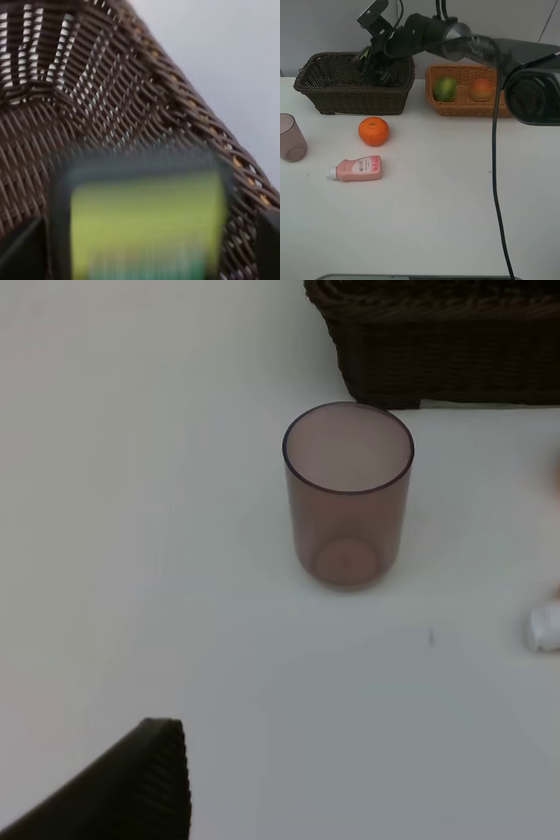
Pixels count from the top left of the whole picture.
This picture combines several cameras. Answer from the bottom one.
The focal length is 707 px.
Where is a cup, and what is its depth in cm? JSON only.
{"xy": [348, 495], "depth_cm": 35.7}
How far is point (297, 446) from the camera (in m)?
0.393
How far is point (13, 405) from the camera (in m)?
0.537
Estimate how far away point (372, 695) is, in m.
0.402
